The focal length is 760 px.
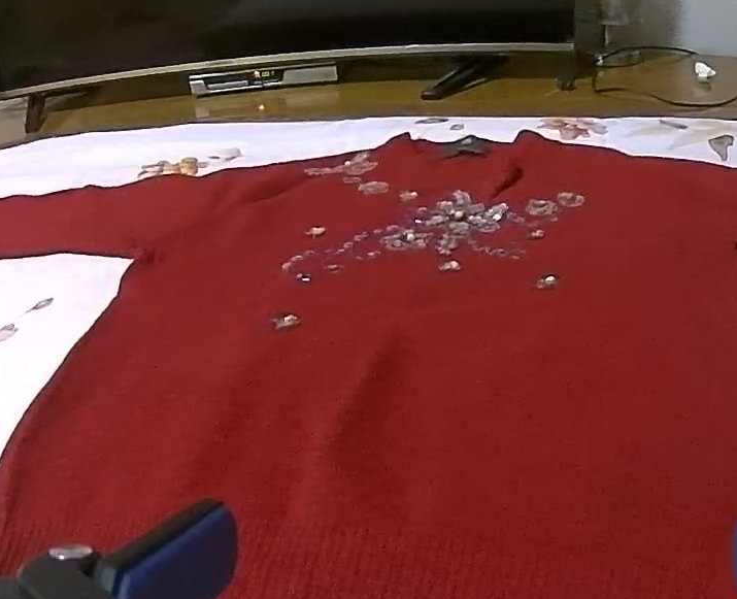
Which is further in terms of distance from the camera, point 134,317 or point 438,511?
point 134,317

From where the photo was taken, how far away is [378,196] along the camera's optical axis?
599 mm

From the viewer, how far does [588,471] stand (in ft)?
0.99

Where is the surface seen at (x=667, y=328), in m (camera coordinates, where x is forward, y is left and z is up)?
(0.383, -0.157, -0.015)

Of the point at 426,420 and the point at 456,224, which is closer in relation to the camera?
the point at 426,420

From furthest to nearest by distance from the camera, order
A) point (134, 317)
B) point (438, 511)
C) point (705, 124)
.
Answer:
point (705, 124) → point (134, 317) → point (438, 511)

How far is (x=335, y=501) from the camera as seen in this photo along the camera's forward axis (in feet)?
1.00

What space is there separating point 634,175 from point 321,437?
14.18 inches

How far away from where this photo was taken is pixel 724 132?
66.7cm

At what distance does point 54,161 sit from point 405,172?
1.376 feet

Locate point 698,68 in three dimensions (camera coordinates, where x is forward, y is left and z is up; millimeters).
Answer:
(1128, -528, 386)

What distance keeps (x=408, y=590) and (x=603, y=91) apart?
3.260ft

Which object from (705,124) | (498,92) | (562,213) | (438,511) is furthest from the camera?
(498,92)

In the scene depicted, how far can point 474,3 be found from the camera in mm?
1123

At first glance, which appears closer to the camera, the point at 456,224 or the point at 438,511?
the point at 438,511

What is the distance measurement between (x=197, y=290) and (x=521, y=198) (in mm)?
250

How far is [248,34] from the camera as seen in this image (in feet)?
4.00

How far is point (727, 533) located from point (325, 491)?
0.16 m

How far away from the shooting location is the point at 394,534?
285 millimetres

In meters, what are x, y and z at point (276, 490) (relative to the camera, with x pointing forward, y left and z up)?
(0.317, 0.040, -0.080)

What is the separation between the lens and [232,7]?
119.8 cm

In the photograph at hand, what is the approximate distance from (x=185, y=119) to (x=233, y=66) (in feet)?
0.40

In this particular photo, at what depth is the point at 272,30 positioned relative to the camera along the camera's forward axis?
1.21 meters
